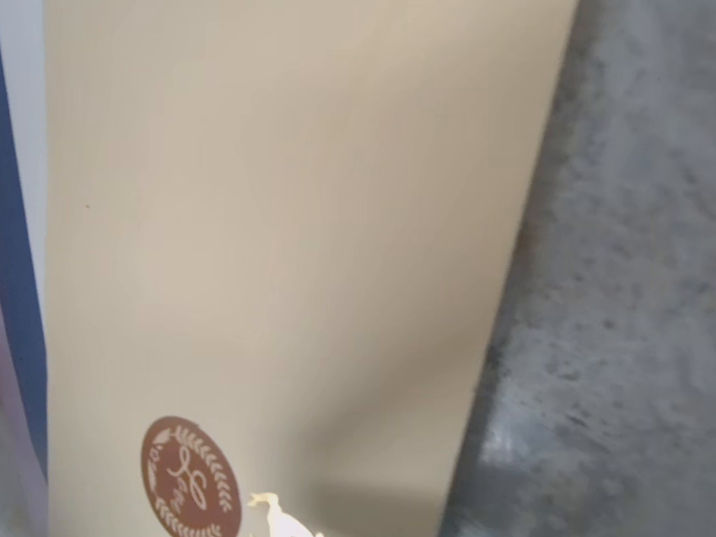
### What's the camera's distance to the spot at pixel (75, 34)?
The camera is 12.6 cm from the spot at pixel (75, 34).

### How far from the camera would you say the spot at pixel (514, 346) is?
Around 9.0 cm.

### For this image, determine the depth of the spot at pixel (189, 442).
Looks like 13.2 cm.

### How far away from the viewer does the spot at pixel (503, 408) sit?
The camera is 9.3 cm from the spot at pixel (503, 408).

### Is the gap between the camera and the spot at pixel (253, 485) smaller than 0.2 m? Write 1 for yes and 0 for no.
1

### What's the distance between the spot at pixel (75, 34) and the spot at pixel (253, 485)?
Close to 10.1 cm.

